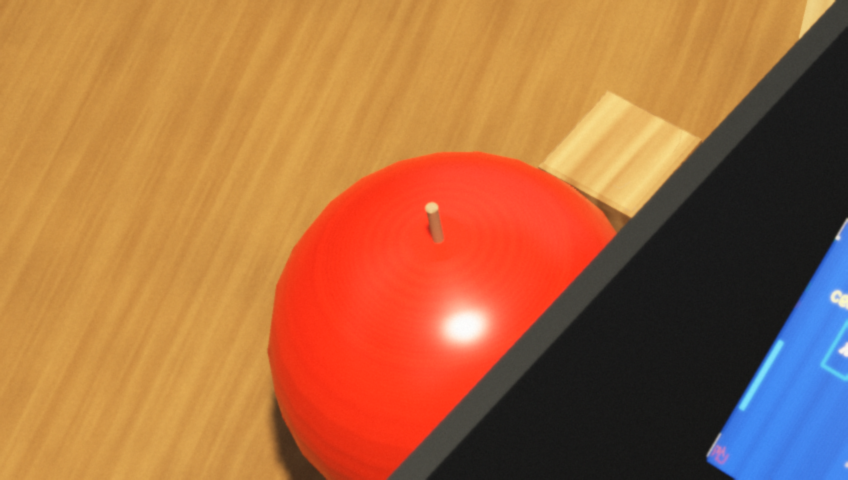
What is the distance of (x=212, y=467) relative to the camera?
62.2 centimetres

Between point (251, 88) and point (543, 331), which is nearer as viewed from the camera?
point (543, 331)

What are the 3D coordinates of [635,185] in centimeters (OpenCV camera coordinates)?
(4.6, -1.2, 62.0)

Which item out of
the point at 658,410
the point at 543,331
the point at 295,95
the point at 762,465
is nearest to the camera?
the point at 762,465

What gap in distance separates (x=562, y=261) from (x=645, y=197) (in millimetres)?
64

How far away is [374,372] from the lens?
1.817 feet

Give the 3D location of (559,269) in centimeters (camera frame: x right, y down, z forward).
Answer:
(2.7, 0.6, 55.9)

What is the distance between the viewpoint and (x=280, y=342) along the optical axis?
1.883 ft

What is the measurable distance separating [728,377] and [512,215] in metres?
0.053

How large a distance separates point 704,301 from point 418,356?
59mm

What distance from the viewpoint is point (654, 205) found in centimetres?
49.9

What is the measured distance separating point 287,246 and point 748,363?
0.138m

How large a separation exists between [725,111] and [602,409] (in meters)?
0.165

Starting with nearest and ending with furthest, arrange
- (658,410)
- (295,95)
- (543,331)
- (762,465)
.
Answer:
(762,465) < (543,331) < (658,410) < (295,95)

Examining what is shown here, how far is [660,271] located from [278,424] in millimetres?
147

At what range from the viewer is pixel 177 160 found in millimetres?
675

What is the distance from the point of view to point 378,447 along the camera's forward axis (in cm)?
55.8

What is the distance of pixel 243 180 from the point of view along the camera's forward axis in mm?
669

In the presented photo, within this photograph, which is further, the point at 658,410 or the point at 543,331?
the point at 658,410

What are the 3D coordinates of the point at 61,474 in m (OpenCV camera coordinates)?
(-0.080, 0.052, 0.627)

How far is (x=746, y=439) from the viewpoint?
436mm

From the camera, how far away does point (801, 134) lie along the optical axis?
525mm

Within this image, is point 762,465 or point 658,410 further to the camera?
point 658,410
